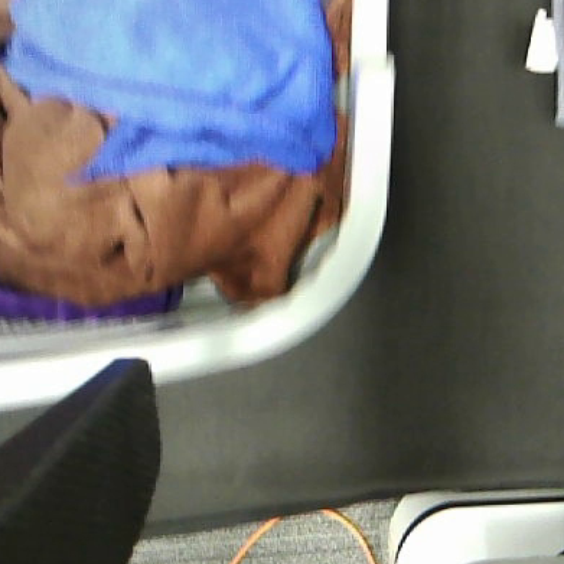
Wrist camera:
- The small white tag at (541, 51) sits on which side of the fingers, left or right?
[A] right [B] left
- [A] right
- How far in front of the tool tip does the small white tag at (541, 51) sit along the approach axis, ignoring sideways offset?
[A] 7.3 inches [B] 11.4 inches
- [B] 11.4 inches
